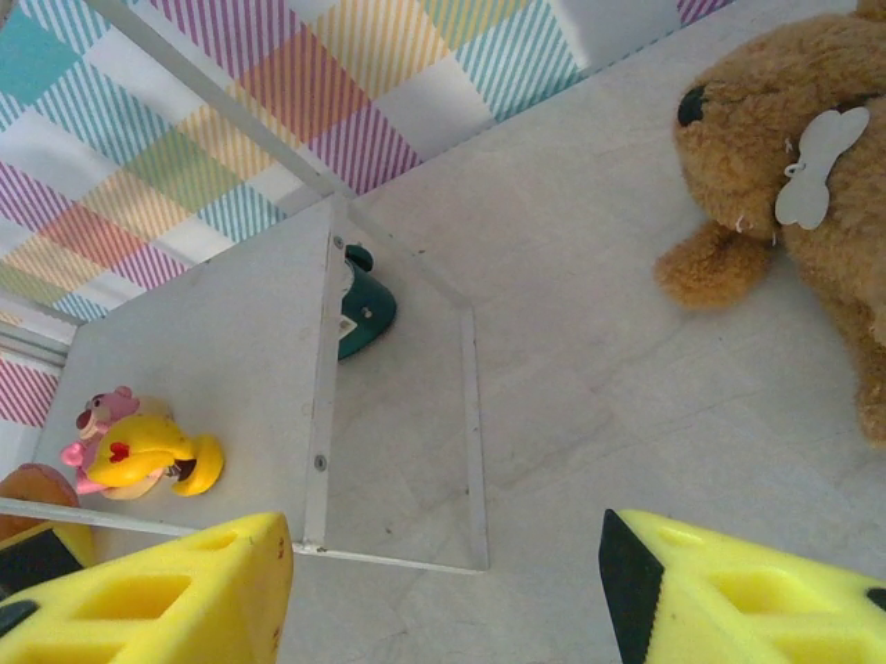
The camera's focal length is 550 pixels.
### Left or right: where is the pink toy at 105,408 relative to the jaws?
left

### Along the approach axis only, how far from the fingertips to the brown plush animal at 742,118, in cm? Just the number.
21.6

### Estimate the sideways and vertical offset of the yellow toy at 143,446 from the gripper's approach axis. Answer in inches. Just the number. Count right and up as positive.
(-5.3, -3.2)

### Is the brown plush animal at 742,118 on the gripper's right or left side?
right

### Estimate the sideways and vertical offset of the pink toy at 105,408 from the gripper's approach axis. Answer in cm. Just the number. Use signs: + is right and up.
(-18.8, -9.9)

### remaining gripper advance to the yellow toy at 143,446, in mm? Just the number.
128

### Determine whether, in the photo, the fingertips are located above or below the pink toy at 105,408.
below

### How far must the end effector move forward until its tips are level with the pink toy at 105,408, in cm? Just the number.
18.5

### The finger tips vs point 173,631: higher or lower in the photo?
higher

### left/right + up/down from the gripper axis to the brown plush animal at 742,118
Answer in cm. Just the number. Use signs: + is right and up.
(14.7, 5.1)

